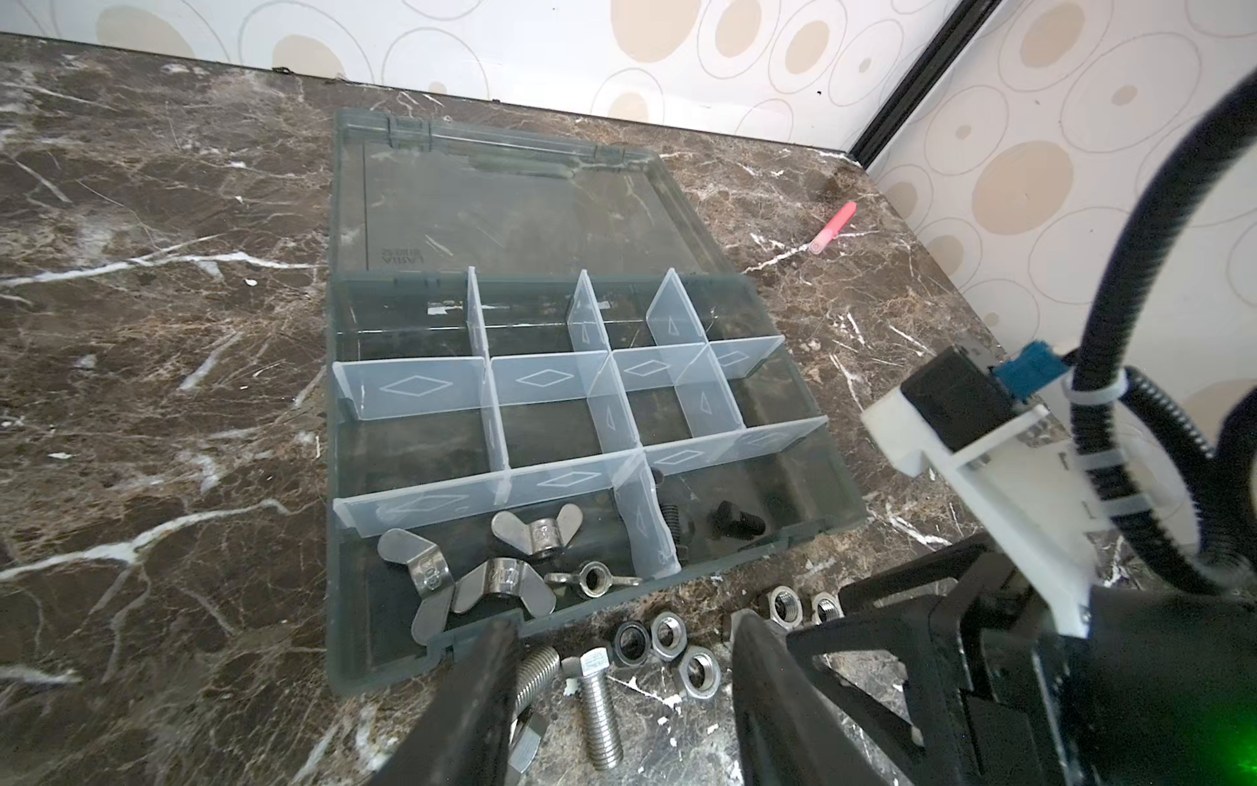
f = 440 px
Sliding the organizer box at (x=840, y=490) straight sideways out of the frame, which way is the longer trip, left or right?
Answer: left
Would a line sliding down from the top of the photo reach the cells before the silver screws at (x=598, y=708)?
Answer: yes
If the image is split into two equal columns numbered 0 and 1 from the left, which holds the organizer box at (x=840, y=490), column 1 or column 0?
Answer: column 1
